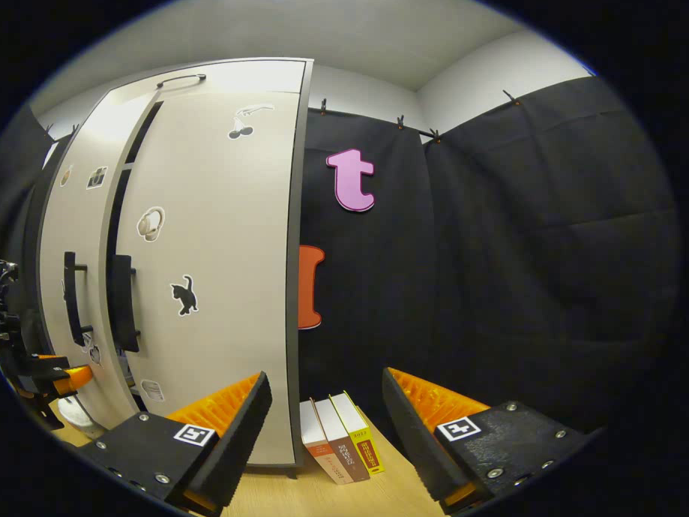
1. distance from camera to the point at column 229, row 228? Tell me briefly.
Estimated at 28.9 cm.
2. Looking at this photo, what's the depth of the point at column 178, row 133? Tell me briefly.
It's 26.2 cm away.
3. Is it the case that the point at column 426, row 115 lies farther from the camera than the point at column 468, row 410?
Yep
4. I'm trying to figure out how much farther back the point at column 360, row 234 is than the point at column 271, row 103. Any idea? Tell me briefly.
The gap is 53.5 cm.
5. How far from the camera would you say the point at column 382, row 148 is? Tell me briefly.
Approximately 93.7 cm.
